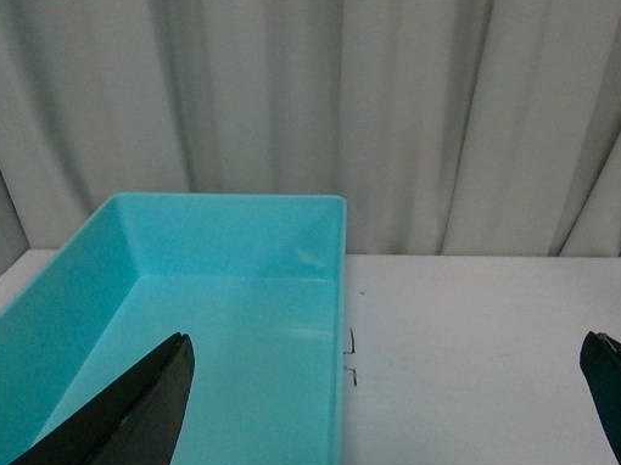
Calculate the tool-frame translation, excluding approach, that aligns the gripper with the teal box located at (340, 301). left: 0.006 meters; down: 0.169 meters
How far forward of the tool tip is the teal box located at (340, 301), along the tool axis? 0.230 meters
